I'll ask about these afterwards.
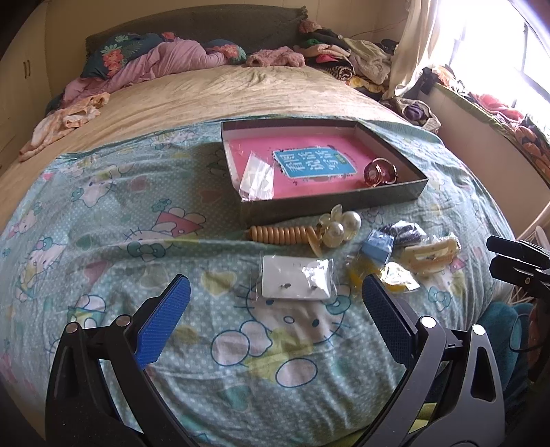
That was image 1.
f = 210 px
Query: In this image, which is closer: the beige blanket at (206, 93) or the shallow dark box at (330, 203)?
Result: The shallow dark box
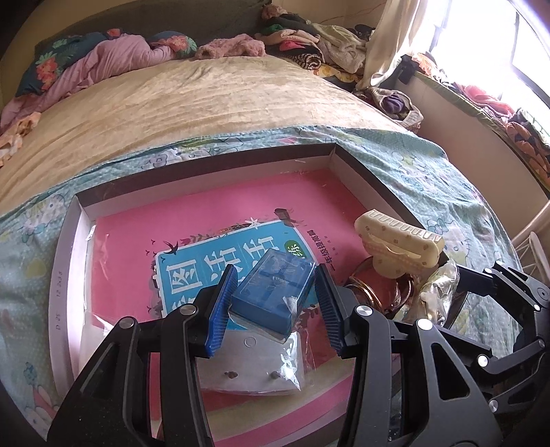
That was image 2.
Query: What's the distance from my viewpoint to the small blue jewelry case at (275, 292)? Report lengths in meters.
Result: 0.092 m
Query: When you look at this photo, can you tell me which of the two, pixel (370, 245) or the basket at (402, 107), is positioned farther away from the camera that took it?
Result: The basket at (402, 107)
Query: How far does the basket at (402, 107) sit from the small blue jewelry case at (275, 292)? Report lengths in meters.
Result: 1.561 m
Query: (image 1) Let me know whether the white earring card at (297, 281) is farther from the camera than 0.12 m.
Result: Yes
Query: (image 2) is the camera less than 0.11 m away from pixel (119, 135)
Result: No
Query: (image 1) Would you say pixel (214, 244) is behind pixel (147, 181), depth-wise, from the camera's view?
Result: No
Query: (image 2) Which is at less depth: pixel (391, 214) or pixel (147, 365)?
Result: Pixel (147, 365)
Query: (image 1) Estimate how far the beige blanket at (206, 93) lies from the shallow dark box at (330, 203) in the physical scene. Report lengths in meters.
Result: 0.642 m
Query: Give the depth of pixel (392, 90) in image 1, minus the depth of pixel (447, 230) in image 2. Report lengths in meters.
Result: 1.103 m
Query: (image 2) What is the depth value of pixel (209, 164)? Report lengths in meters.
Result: 0.192 m
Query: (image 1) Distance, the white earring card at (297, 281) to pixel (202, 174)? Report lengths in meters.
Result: 0.198 m
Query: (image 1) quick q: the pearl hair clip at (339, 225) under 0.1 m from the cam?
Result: No
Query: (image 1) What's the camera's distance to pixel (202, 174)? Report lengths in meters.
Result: 0.283 m
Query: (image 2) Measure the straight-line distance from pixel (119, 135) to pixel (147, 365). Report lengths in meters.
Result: 0.363 m
